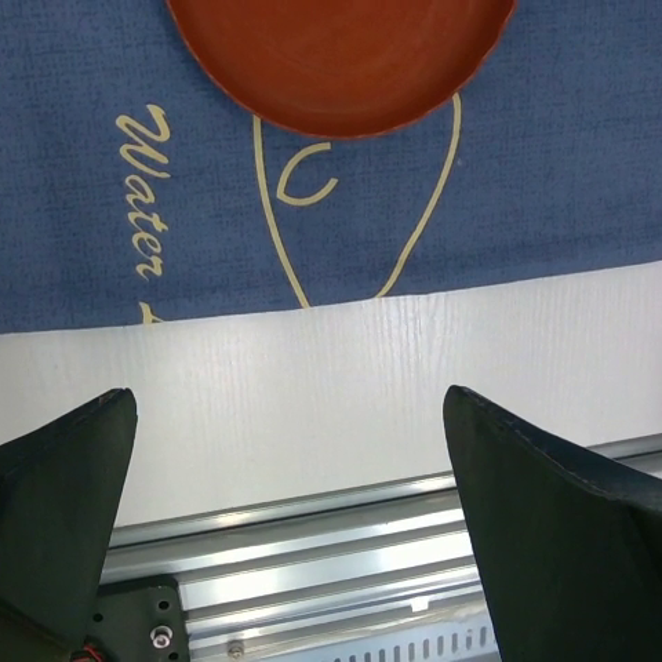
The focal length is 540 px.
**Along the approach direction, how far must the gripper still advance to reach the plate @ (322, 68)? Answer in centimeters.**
19.5 cm

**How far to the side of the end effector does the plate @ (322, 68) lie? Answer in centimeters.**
1.6 cm right

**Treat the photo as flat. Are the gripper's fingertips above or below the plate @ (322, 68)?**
below

